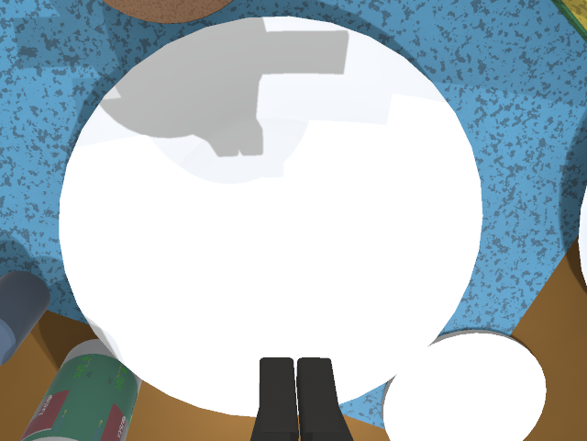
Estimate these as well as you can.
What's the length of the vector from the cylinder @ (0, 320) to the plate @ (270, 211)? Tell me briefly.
That's roughly 137 mm.
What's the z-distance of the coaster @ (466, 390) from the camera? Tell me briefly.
I'd estimate 305 mm.
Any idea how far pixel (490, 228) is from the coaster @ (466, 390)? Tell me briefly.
About 103 mm.
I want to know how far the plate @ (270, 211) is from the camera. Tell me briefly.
The depth is 255 mm.
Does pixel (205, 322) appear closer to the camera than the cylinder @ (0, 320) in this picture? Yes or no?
No.
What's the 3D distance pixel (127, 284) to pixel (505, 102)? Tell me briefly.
Looks like 215 mm.
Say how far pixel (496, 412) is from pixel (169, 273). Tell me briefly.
That's roughly 219 mm.
